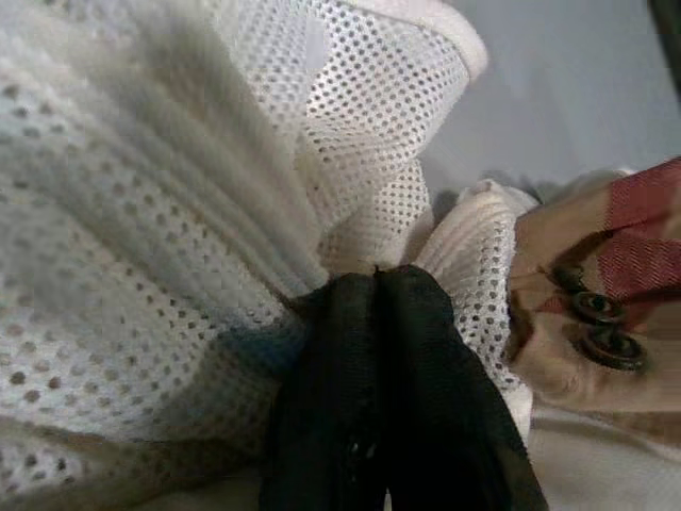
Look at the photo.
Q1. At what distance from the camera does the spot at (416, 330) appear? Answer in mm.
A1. 68

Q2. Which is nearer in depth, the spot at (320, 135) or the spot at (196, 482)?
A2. spot at (196, 482)

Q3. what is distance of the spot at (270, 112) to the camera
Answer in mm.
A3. 86

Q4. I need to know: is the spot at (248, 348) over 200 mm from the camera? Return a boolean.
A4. false

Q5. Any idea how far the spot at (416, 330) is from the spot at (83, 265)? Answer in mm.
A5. 50

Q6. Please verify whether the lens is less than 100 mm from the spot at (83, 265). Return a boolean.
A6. true

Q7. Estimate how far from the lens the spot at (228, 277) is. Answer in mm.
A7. 67

